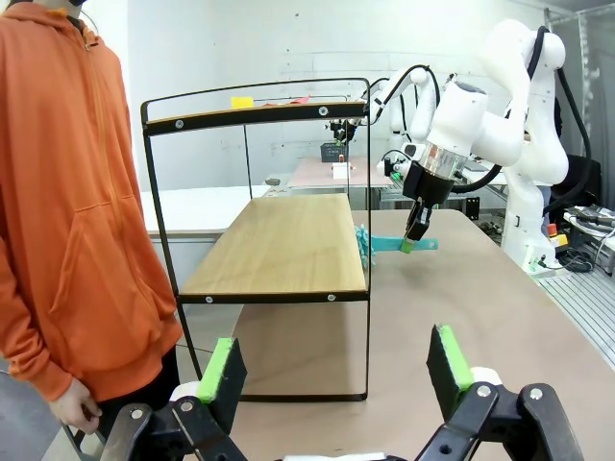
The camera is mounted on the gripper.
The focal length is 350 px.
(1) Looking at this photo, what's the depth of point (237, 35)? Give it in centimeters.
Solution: The camera is separated from point (237, 35) by 307.9 cm.
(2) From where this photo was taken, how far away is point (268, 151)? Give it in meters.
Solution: The distance from the camera to point (268, 151) is 3.567 m.
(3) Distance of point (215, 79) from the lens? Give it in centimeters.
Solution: The estimated depth of point (215, 79) from the camera is 312.0 cm.
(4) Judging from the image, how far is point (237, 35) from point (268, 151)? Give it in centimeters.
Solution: The segment joining point (237, 35) and point (268, 151) has a length of 131.5 cm.
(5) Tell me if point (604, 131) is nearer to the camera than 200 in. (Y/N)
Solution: Y
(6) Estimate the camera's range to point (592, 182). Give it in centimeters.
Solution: The z-distance from the camera to point (592, 182) is 222.9 cm.
